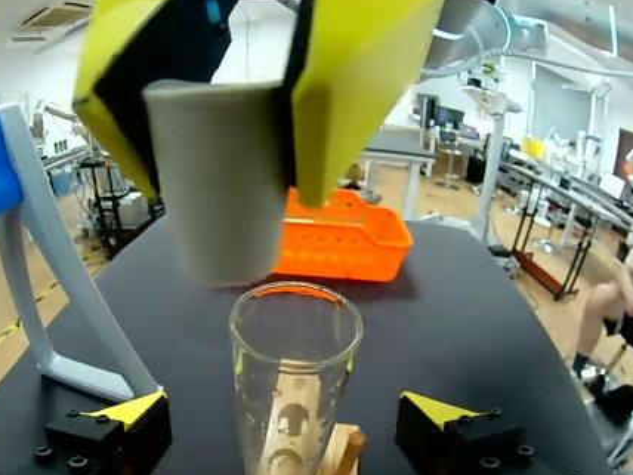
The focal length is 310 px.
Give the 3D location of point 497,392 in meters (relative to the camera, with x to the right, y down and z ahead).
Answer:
(0.199, 0.154, 0.263)

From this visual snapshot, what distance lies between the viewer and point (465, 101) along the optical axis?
185.15 inches

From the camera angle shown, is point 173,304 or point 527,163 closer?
point 173,304

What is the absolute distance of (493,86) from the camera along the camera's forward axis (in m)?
1.816

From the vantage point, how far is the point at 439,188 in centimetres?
411.0

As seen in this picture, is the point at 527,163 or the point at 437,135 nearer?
the point at 527,163

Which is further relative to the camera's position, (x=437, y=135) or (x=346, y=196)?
(x=437, y=135)

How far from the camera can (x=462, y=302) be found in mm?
409

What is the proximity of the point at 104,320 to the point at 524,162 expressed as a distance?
4.758 m

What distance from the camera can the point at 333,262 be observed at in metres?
0.427

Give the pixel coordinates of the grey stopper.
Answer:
(222, 201)

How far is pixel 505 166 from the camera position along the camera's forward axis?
2369mm

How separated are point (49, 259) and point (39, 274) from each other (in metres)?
2.452

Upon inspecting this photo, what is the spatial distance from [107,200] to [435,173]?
4.416 m

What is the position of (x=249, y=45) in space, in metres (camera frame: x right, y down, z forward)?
(-0.974, -3.184, 4.351)

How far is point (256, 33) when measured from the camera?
4265 millimetres

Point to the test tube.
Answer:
(293, 355)

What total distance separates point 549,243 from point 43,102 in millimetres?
4811

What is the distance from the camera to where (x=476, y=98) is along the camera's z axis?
192.4cm
